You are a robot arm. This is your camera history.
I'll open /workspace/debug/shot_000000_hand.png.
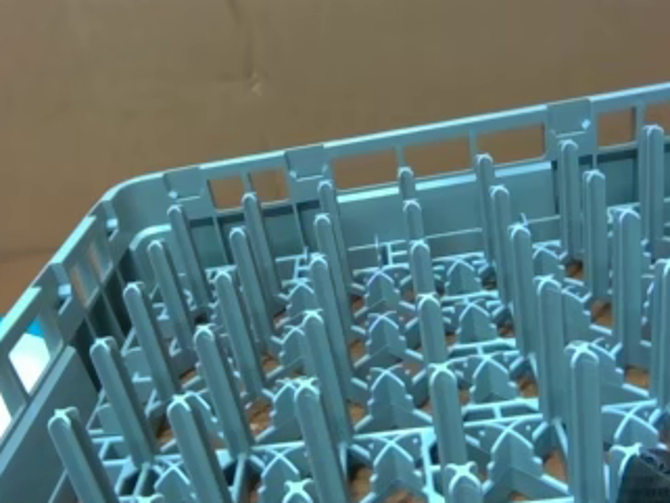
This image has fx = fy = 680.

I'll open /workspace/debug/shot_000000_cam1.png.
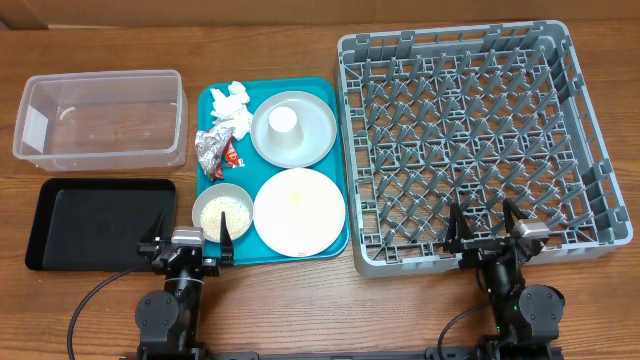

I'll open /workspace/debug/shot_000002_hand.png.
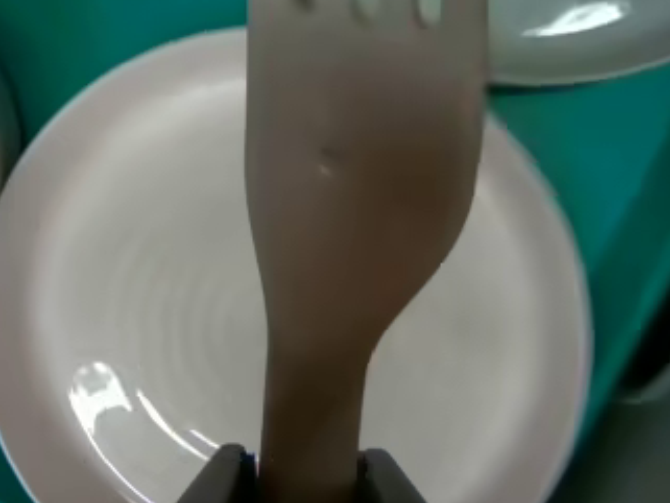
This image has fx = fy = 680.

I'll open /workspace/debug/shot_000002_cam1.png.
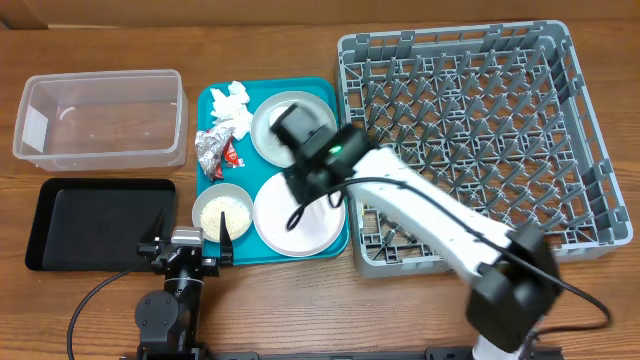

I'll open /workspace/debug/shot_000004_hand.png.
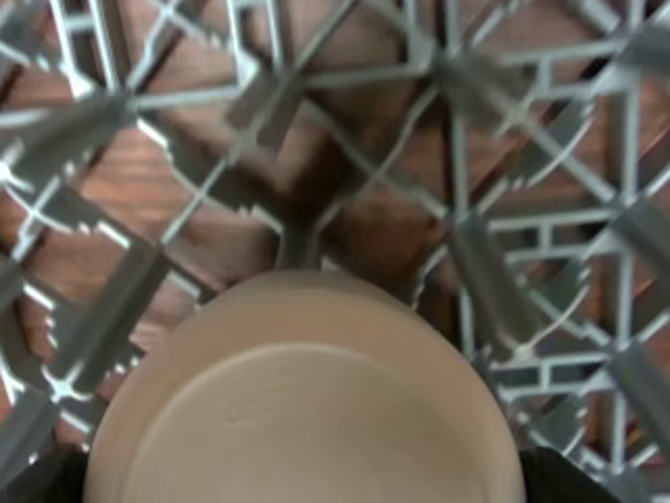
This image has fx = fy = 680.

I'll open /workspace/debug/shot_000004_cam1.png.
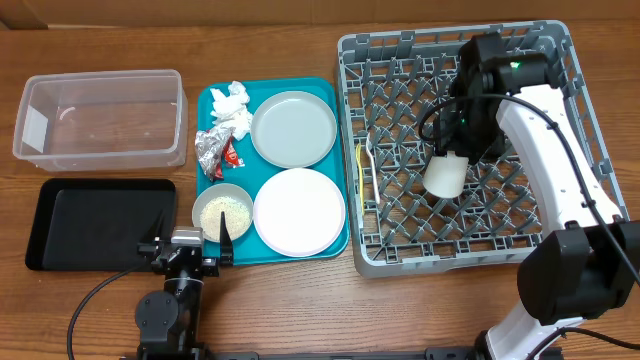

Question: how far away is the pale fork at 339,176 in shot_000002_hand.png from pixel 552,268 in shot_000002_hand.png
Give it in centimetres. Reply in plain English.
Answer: About 12.5 cm apart.

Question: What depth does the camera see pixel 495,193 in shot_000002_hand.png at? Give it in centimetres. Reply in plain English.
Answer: Maybe 19.8 cm.

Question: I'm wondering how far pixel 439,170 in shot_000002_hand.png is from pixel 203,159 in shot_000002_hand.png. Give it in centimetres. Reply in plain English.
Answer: roughly 13.2 cm

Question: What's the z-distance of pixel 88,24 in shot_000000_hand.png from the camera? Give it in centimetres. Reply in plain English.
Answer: Depth: 57.8 cm.

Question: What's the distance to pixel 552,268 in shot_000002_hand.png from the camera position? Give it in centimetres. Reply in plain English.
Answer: Its depth is about 19.8 cm.

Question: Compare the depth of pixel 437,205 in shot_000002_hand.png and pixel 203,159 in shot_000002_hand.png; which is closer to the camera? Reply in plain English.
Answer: Pixel 437,205 in shot_000002_hand.png.

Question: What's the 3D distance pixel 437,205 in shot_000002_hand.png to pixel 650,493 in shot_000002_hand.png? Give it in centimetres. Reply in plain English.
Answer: Roughly 12.8 cm.

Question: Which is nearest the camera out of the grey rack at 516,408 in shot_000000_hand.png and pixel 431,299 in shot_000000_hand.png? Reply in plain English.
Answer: Should be the grey rack at 516,408 in shot_000000_hand.png.

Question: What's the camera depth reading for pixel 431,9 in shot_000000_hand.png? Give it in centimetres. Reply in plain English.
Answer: I'd say 54.7 cm.

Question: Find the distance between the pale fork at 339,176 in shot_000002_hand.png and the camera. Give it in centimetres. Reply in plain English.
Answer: About 9.1 cm from the camera.

